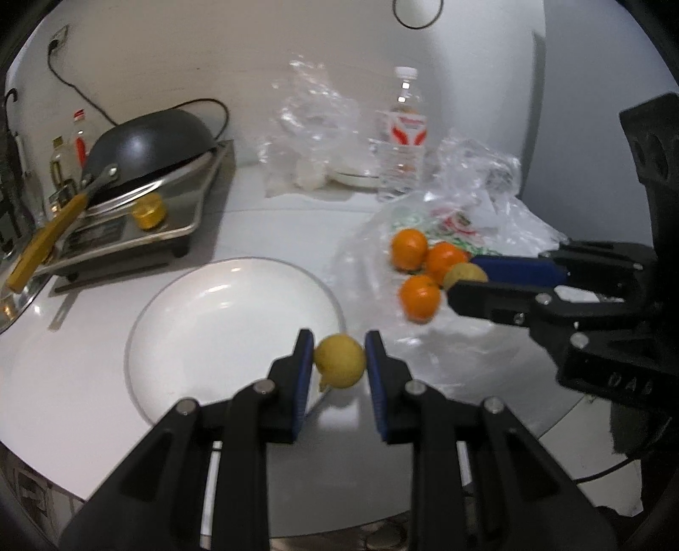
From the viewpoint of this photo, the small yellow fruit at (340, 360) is 10.8 cm away.
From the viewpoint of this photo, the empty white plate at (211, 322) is 21.1 cm away.
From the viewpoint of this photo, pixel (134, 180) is 28.6 cm away.
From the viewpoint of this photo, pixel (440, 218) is 30.9 cm away.
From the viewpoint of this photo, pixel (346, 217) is 37.7 cm away.
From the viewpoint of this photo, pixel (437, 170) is 32.8 cm away.
